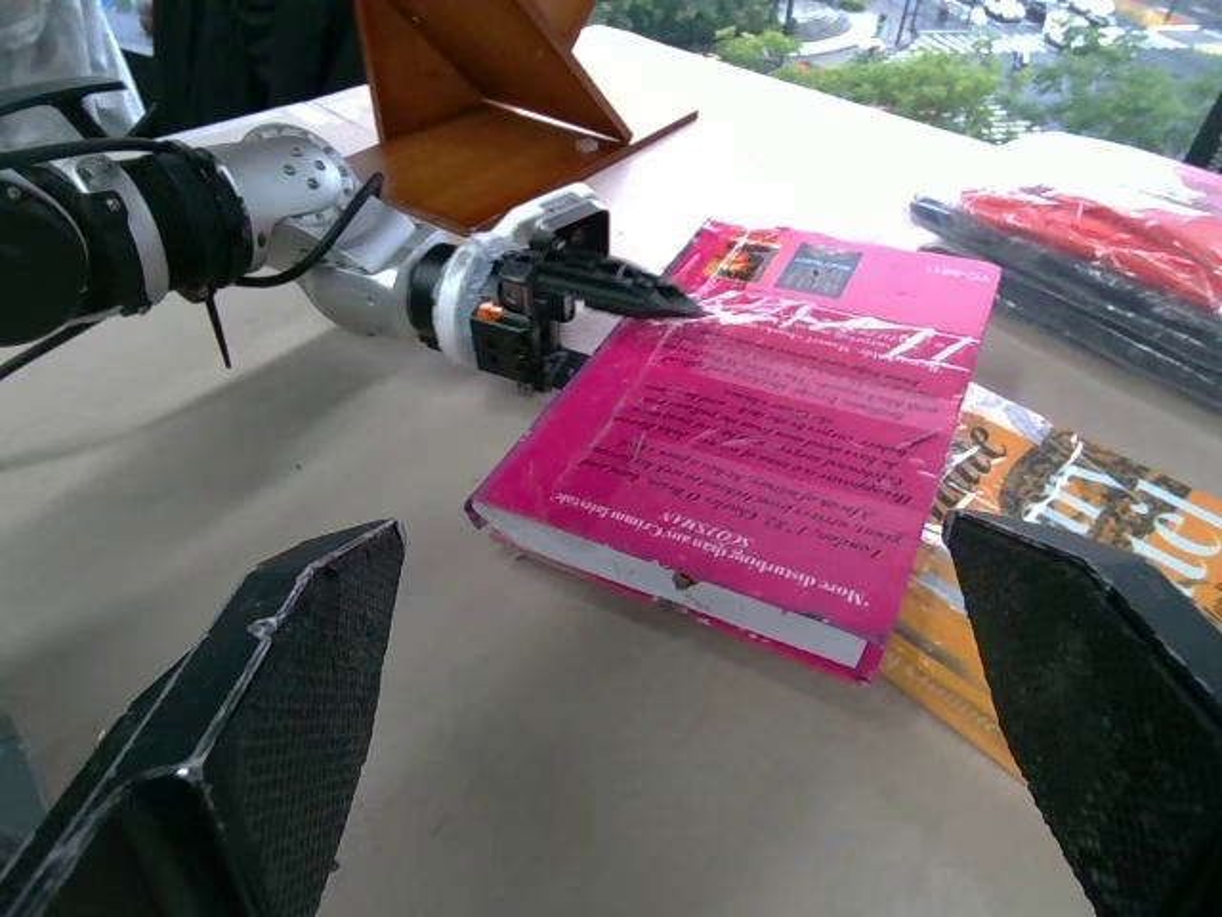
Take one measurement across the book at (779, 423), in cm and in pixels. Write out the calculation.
Real size ≈ 14.0 cm
Edge pixels: (592, 357), (936, 478)
Size in the image = √((936 - 592)² + (478 - 357)²) = 365 px
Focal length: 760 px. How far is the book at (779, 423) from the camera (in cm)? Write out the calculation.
Distance from the camera = focal length · real size / size in the image = 760 · 14.0 / 365 = 29.2 cm
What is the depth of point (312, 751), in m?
0.071
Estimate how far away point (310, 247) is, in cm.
33.5
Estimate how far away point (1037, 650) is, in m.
0.080
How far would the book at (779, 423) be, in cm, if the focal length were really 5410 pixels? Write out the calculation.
Distance from the camera = focal length · real size / size in the image = 5410 · 14.0 / 365 = 207.5 cm
